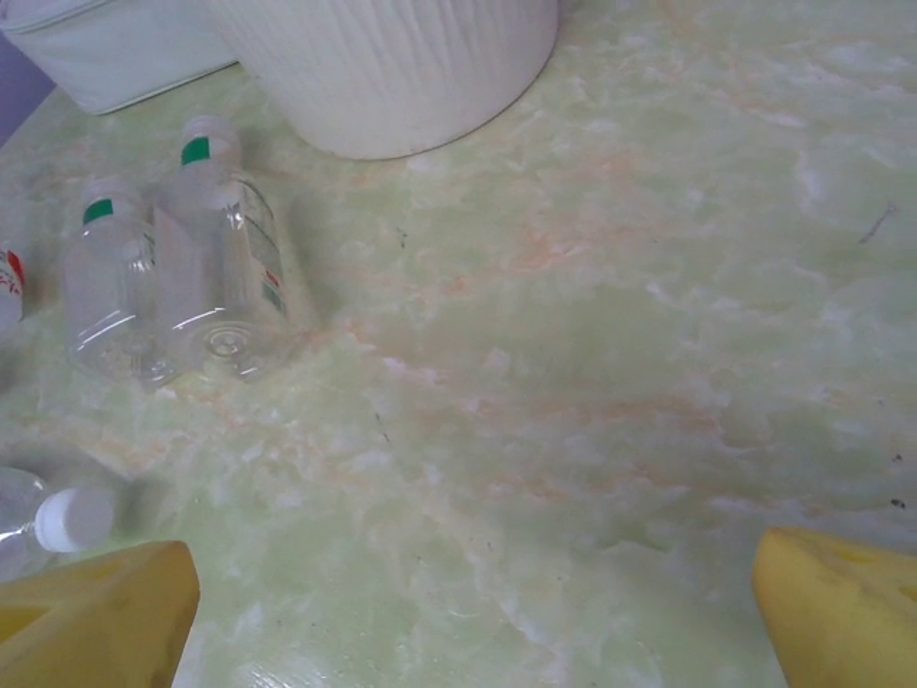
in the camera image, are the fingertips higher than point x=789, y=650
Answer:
yes
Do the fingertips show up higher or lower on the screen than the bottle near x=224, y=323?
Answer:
lower
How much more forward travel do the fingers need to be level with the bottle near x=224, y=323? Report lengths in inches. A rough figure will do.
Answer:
8in
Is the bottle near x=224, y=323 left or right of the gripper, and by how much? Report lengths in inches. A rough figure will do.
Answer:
5in left
